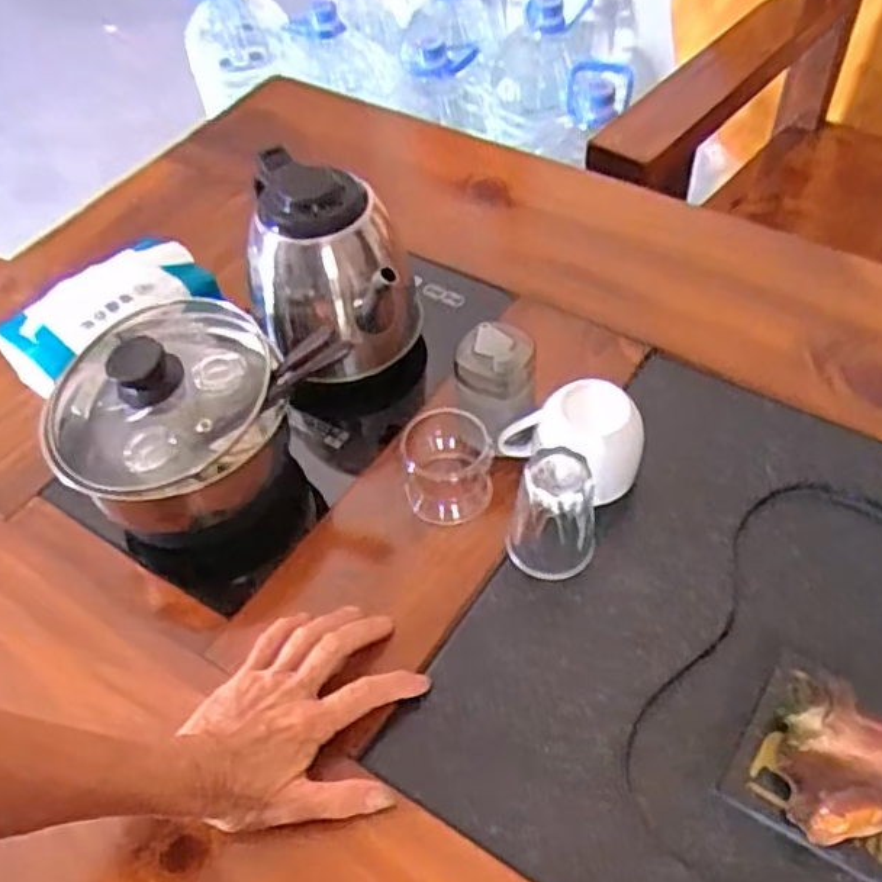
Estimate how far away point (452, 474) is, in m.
0.594
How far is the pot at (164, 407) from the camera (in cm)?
60.8
